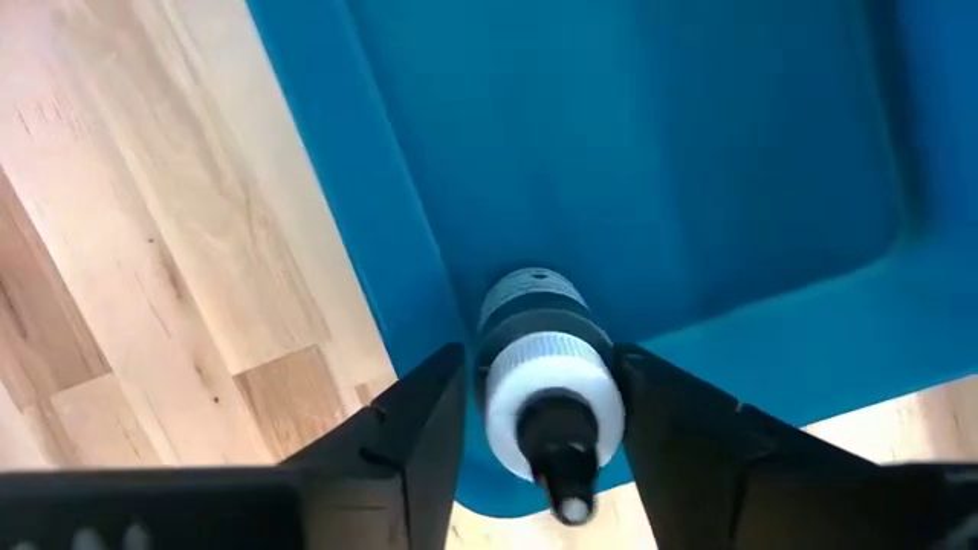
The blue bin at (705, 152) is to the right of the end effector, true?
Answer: Yes.
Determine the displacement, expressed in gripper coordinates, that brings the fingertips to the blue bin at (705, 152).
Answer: Right by 6.4 cm, up by 3.6 cm, forward by 8.4 cm.
